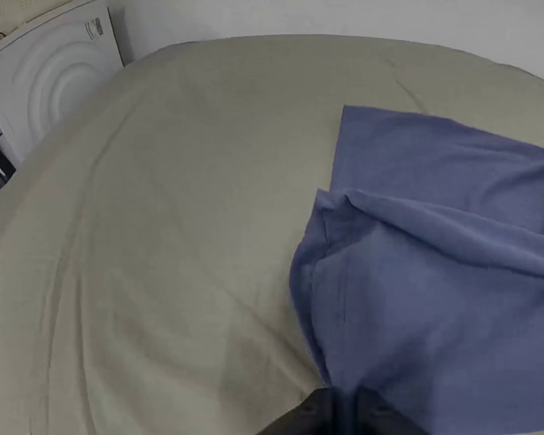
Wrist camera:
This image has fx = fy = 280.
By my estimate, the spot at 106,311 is 0.190 m from the camera.
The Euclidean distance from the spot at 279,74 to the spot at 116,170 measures 0.297 m.
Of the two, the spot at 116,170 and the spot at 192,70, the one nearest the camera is the spot at 116,170.
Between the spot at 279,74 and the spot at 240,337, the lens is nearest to the spot at 240,337.
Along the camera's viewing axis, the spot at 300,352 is 0.145 m out.
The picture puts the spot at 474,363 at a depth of 0.118 m.
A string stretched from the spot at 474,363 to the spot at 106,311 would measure 0.262 m.
